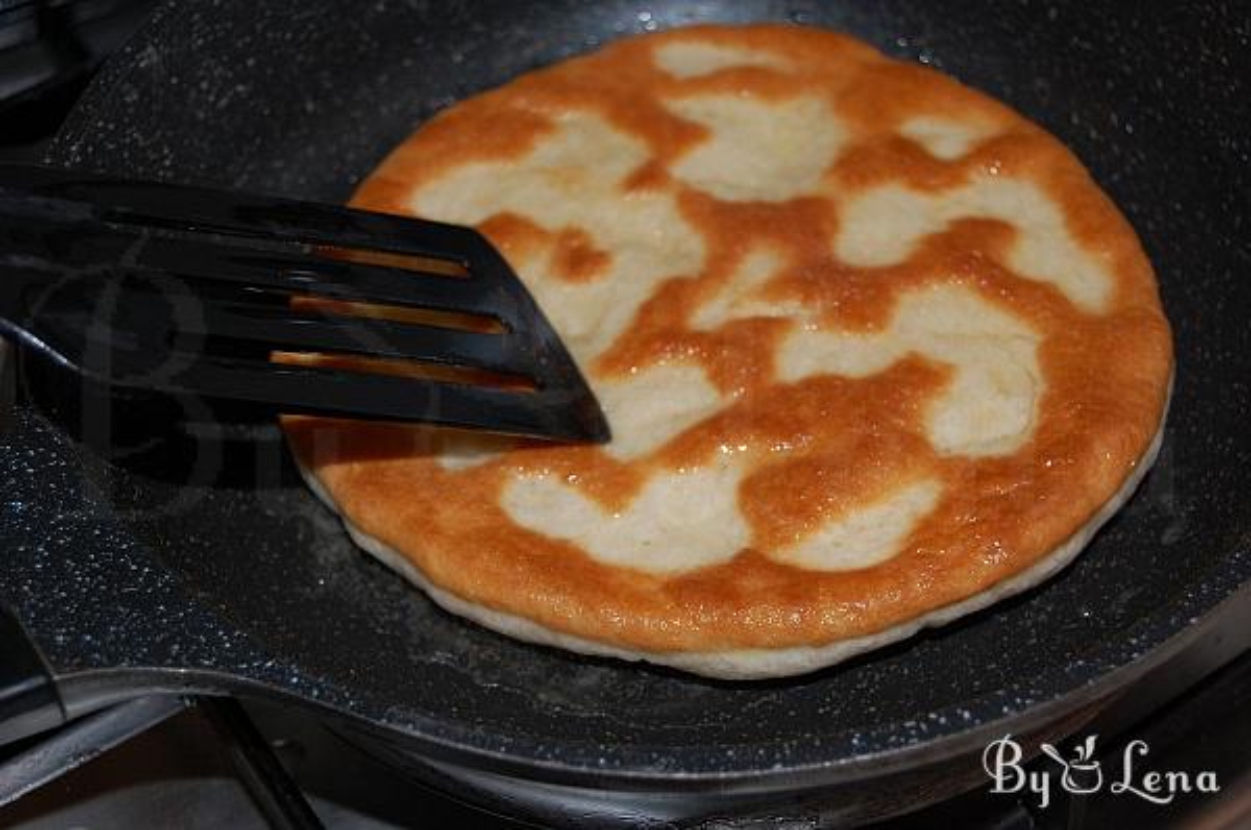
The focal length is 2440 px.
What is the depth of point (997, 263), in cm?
59.0
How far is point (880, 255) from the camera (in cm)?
59.5
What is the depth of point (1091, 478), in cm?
54.0
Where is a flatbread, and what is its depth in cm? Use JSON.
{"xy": [766, 357], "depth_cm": 57.0}
